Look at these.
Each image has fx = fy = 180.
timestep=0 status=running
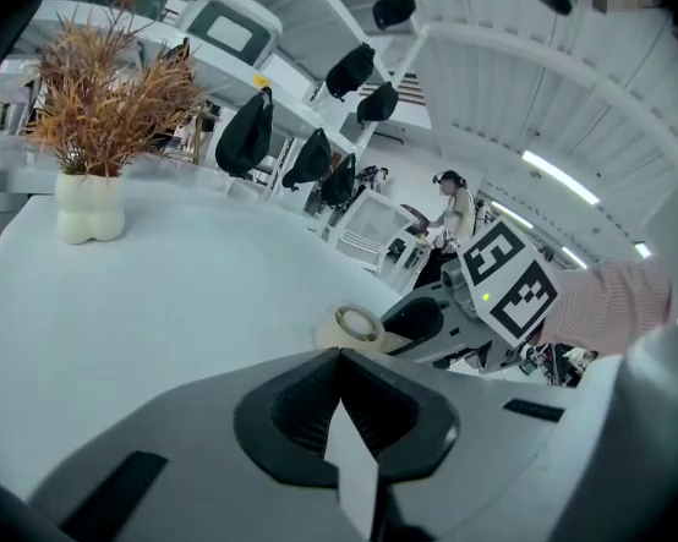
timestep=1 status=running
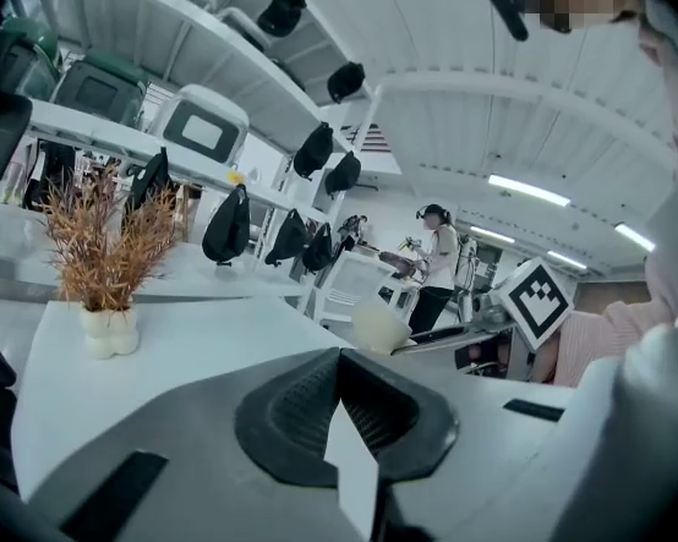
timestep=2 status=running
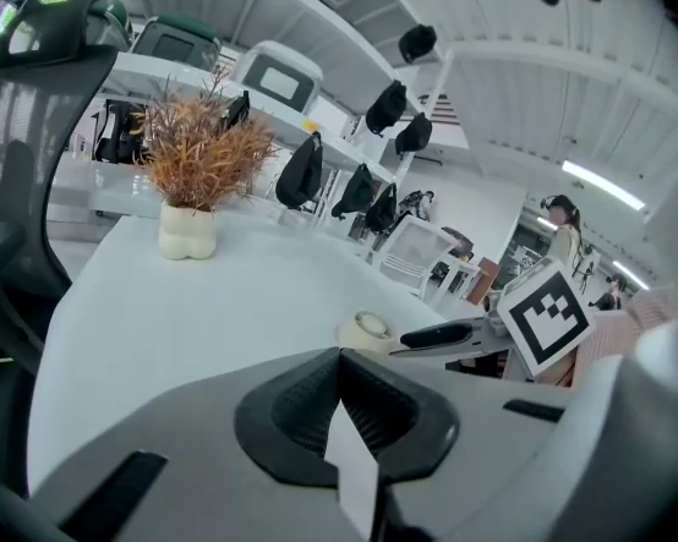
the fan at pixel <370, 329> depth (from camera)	21.7 centimeters
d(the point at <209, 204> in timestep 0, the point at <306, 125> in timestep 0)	50.9 centimeters
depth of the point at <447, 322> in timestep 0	17.0 centimeters
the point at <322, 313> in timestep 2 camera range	27.4 centimeters
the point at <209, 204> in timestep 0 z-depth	37.5 centimeters
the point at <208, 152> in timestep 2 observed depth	17.7 centimeters
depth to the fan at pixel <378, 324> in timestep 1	18.6 centimeters
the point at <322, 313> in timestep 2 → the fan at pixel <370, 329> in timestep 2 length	8.4 centimeters
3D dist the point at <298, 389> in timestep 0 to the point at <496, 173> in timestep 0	471.0 centimeters
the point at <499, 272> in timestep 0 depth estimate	12.5 centimeters
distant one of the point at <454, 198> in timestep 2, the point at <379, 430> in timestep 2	the point at <454, 198> in timestep 2
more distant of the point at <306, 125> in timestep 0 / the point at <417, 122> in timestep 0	the point at <417, 122> in timestep 0
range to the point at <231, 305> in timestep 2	20.8 centimeters
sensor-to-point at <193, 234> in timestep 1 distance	317.2 centimeters
